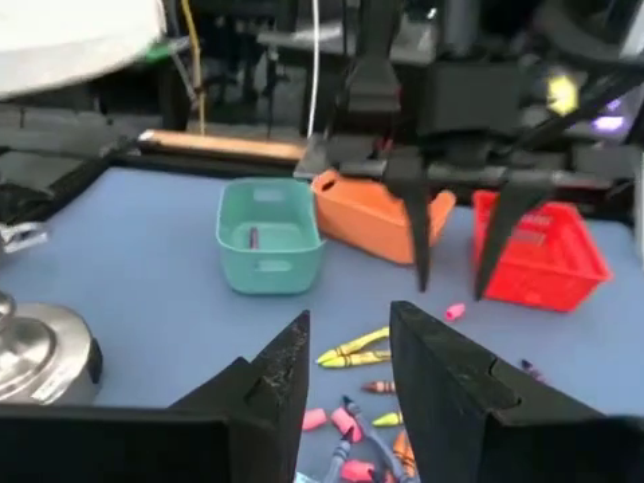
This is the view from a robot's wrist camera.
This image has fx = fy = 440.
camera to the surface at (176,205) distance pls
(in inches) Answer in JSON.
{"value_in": 22.2}

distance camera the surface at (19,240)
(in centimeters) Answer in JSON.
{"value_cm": 43.7}

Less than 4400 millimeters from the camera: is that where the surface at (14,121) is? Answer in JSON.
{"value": true}

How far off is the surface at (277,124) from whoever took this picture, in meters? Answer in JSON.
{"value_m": 3.150}

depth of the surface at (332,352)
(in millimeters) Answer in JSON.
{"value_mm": 364}

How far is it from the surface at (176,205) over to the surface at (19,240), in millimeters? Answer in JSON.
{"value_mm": 184}

